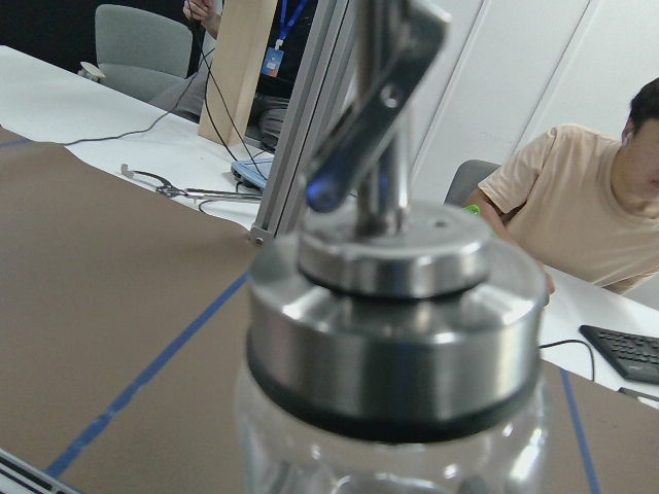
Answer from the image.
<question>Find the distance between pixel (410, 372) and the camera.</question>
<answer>16.2 centimeters.</answer>
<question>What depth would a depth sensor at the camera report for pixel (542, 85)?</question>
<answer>217.5 centimeters.</answer>
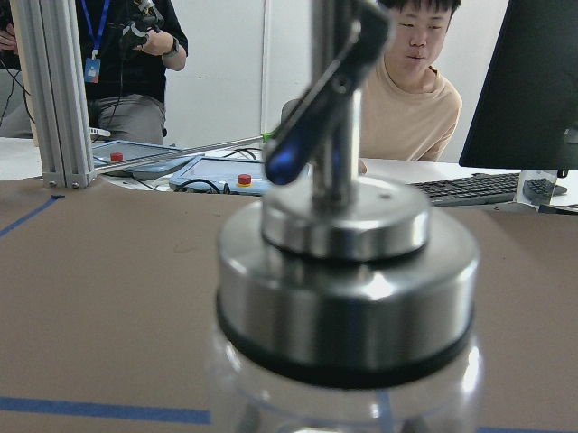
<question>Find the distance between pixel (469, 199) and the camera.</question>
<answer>92.3 centimeters.</answer>
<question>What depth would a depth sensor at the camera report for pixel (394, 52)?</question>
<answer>117.7 centimeters.</answer>
